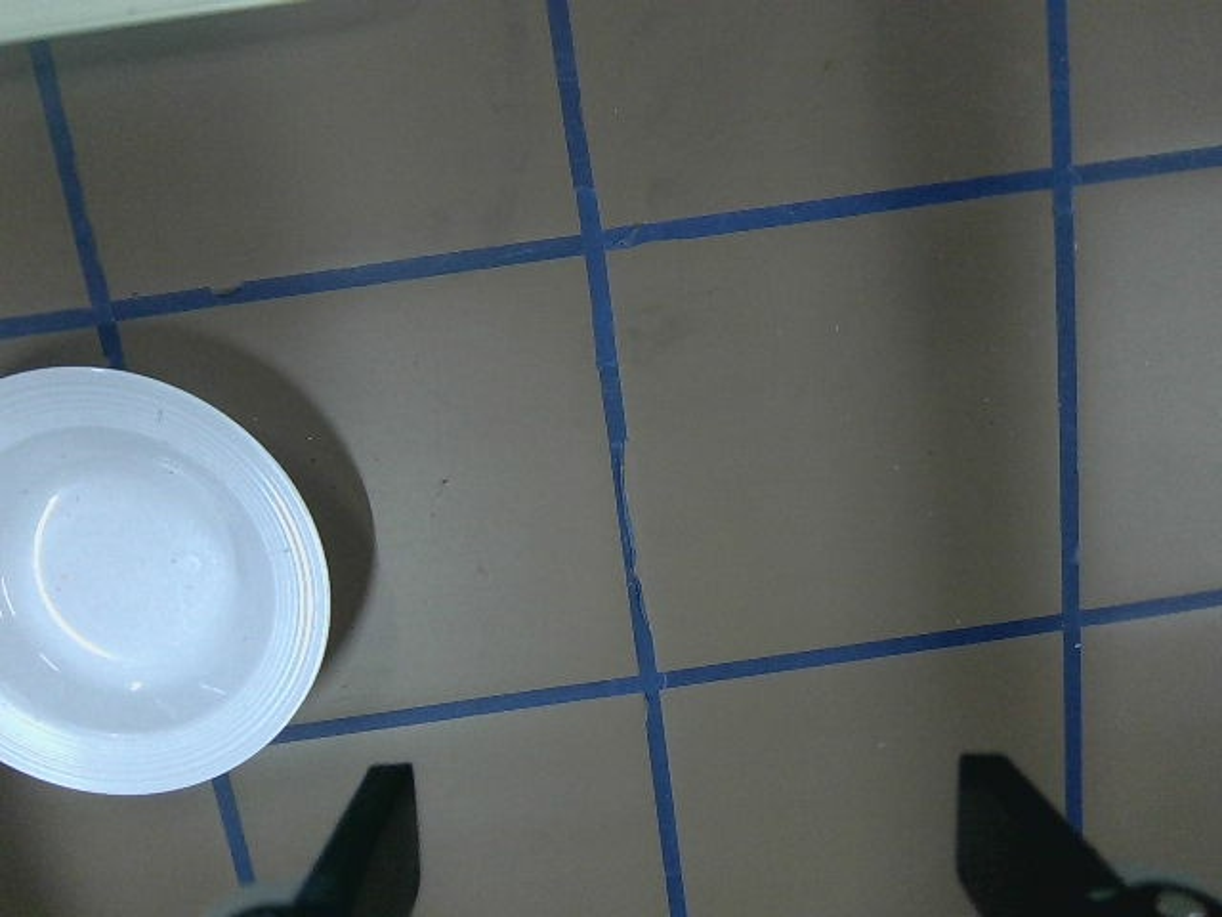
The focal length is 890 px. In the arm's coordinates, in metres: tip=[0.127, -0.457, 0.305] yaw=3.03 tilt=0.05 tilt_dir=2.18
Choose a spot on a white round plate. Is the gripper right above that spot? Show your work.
White round plate: at (167, 597)
Where the gripper would land: (617, 479)
Offset right in the image: about -0.238 m
Offset up in the image: about -0.054 m
Image right, in the arm's axes = (cos(yaw), sin(yaw)) = (cos(3.03), sin(3.03)) = (-0.994, 0.111)
Image up, in the arm's axes = (-sin(yaw), cos(yaw)) = (-0.111, -0.994)
Move = offset right * image right + offset up * image up = -0.238 * (-0.994, 0.111) + (-0.054) * (-0.111, -0.994) = (0.243, 0.027) m
Goal = tip + move = (0.127, -0.457) + (0.243, 0.027) = (0.370, -0.430) m
Length of the move = sqrt(0.243^2 + 0.027^2) = 0.244 m
Lined up (within 0.02 m)? 0.244 >= 0.02, so no
